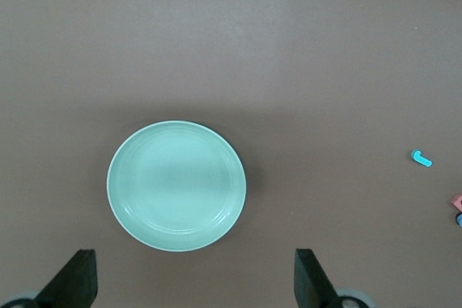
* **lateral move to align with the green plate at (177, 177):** Left by 5.0 centimetres
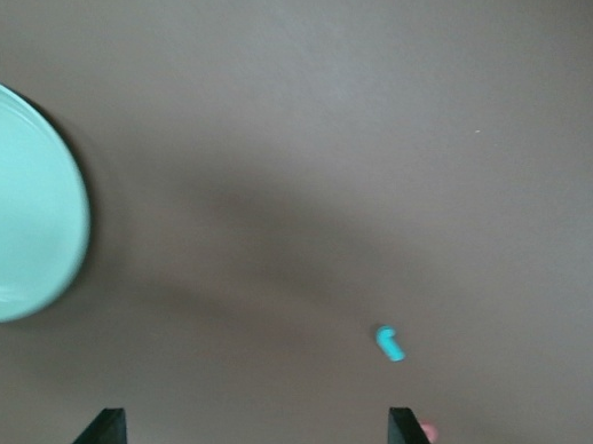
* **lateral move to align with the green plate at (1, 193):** Left by 22.2 centimetres
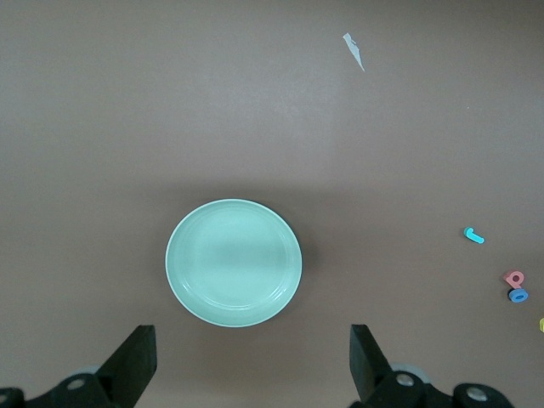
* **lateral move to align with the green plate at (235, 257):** Left by 5.0 centimetres
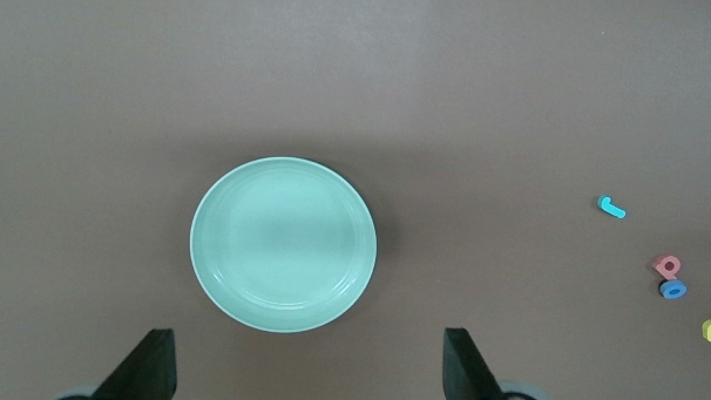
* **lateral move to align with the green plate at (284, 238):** Left by 5.1 centimetres
